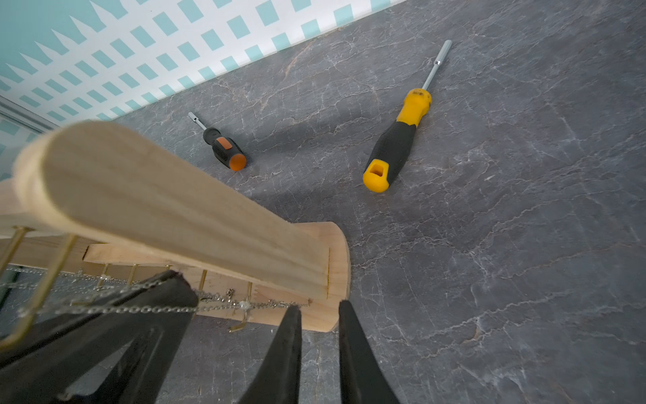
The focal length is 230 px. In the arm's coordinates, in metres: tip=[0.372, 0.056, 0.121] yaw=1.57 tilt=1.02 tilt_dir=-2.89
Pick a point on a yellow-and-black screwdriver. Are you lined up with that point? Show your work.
Yellow-and-black screwdriver: at (394, 143)
Going straight down, the gripper lands at: (368, 327)
Gap right in the image ≈ 0.045 m
Gap up in the image ≈ 0.145 m
Image right, in the arm's axes = (cos(yaw), sin(yaw)) = (cos(1.57), sin(1.57)) = (0.001, 1.000)
Image up, in the arm's axes = (-sin(yaw), cos(yaw)) = (-1.000, 0.001)
Move = gap right × image right + gap up × image up = 0.045 × (0.001, 1.000) + 0.145 × (-1.000, 0.001) = (-0.145, 0.045) m
Goal = tip + move = (0.372, 0.056) + (-0.145, 0.045) = (0.227, 0.101) m
Length of the move = √((-0.145)² + 0.045²) = 0.152 m
Lined up (within 0.02 m)? 0.152 ≥ 0.02, so no
